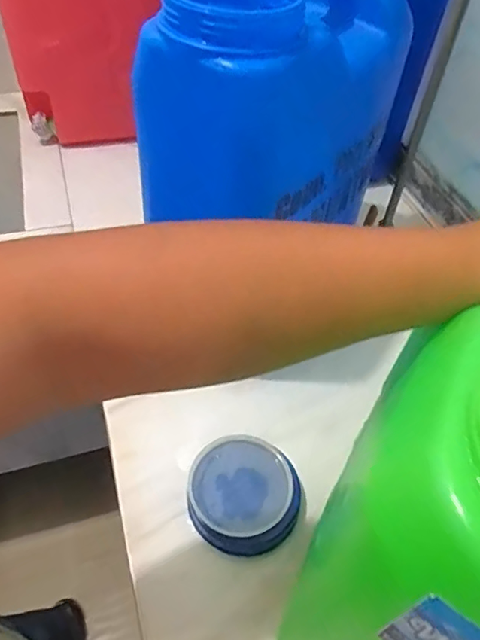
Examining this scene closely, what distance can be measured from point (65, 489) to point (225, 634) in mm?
1046

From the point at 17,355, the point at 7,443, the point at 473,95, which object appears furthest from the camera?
the point at 7,443

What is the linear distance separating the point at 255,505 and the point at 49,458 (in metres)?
0.699

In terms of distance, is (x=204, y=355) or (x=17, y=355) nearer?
(x=17, y=355)

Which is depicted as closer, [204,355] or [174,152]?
[204,355]

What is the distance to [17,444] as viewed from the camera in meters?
1.032

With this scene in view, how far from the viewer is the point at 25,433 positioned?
1.019m

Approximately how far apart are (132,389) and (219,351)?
0.055 metres

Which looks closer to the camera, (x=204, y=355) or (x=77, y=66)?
(x=204, y=355)

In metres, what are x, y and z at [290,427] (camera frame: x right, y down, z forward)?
(0.062, 0.131, 0.616)

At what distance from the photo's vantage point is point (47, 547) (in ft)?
4.293

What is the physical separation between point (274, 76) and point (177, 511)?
449mm

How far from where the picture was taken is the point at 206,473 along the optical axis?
546 millimetres

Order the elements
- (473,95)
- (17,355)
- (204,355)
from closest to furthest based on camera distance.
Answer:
(17,355) < (204,355) < (473,95)

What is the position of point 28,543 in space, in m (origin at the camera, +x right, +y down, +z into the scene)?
(-0.550, 0.580, 1.311)

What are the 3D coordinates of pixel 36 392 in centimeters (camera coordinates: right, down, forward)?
(-9.2, 3.3, 22.7)

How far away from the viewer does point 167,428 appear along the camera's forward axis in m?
0.618

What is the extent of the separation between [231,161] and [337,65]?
14.9 cm

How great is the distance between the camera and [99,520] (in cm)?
135.6

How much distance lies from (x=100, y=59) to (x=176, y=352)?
83.1cm

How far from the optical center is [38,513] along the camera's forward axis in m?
1.358

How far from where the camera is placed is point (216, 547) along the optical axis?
0.512 meters

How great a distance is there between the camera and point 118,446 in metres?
0.589
